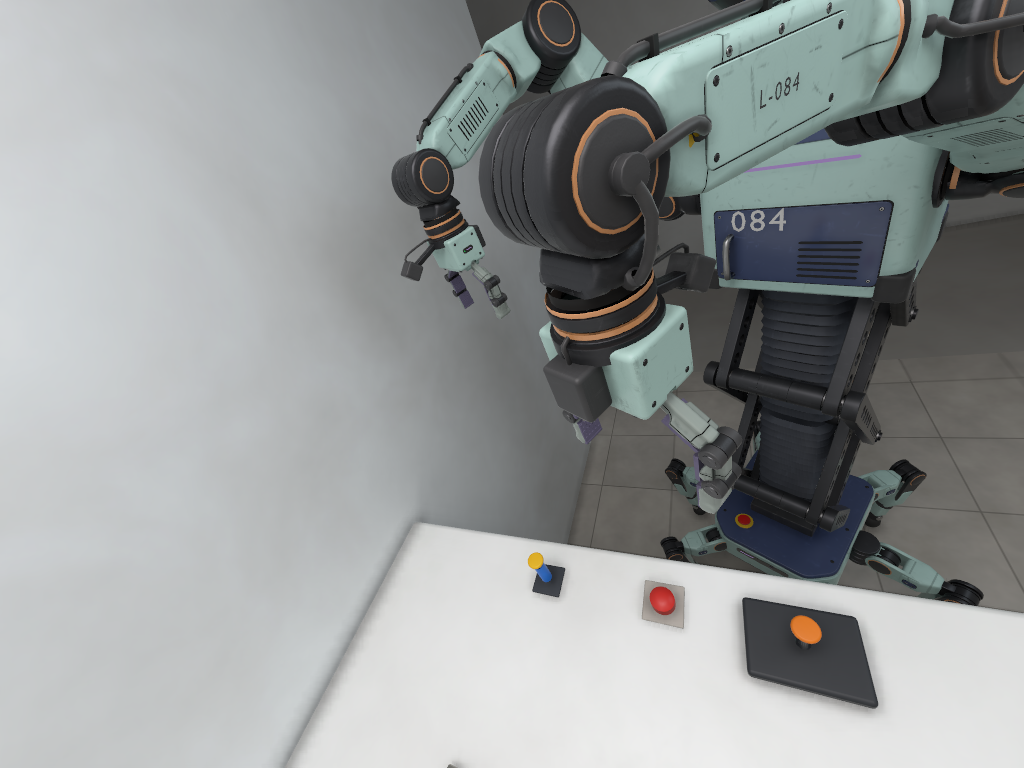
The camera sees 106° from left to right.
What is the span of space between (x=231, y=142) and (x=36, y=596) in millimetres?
599

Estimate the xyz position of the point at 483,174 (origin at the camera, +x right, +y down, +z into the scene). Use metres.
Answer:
(-0.014, -0.104, 0.193)

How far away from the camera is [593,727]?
0.491m

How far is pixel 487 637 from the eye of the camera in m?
0.618

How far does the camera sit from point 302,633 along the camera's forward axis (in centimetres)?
62.1

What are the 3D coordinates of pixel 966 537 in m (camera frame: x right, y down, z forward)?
(1.385, 0.468, 1.180)

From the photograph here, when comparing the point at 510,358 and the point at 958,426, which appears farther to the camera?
the point at 958,426

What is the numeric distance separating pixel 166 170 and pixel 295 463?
43.4 centimetres

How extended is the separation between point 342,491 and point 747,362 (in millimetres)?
2038

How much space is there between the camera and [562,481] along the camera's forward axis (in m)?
1.628

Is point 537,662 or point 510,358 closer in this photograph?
point 537,662

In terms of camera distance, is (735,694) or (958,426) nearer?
(735,694)

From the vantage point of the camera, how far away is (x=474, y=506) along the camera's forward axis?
105.8cm

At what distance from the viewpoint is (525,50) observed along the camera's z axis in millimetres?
589

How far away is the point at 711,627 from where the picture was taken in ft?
1.714

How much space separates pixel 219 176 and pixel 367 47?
1.628ft

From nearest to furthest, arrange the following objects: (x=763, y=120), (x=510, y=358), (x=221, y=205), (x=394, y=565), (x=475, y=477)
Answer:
(x=763, y=120) → (x=221, y=205) → (x=394, y=565) → (x=475, y=477) → (x=510, y=358)

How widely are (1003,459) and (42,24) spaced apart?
239.9 cm

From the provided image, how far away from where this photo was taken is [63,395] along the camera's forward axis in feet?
1.346

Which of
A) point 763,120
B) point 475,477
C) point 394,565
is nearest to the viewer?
point 763,120

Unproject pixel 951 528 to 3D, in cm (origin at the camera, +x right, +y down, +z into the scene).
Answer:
(137.2, 45.1, 120.9)

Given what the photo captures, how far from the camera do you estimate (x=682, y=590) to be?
1.850 feet

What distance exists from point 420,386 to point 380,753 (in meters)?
0.625
